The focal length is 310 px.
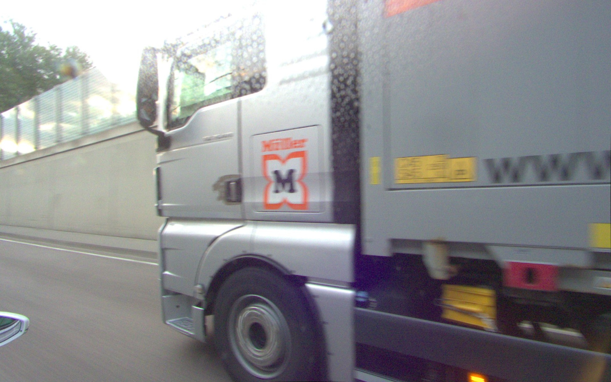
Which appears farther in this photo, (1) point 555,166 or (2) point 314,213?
(2) point 314,213

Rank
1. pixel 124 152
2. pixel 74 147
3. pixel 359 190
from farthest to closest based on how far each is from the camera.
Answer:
1. pixel 74 147
2. pixel 124 152
3. pixel 359 190

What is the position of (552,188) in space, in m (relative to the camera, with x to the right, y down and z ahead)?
(1.08, -0.04, 1.36)

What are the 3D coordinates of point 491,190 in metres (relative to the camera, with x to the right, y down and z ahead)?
(0.89, -0.03, 1.49)

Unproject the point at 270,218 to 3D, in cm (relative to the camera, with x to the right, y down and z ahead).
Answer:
(-25, 15, 217)

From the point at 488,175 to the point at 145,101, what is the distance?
103 inches

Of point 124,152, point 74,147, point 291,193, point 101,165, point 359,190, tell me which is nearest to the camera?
point 359,190

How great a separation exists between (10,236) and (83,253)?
23.0 ft

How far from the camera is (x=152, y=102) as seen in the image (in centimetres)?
273

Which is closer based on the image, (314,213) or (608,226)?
(608,226)

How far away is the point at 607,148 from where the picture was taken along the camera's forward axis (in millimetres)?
1274

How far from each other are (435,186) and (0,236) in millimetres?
16897

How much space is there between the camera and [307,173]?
2058 millimetres

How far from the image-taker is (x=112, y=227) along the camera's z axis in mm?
11715

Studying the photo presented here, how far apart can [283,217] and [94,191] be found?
13.3 m

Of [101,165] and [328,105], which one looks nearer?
[328,105]

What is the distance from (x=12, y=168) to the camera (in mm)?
17187

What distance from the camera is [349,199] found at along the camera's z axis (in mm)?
1980

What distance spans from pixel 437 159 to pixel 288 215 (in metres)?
1.01

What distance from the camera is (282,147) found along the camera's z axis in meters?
2.13

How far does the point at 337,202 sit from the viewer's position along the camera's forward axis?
205cm

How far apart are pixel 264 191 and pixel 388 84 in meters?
1.04

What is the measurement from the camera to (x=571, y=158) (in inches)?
52.6
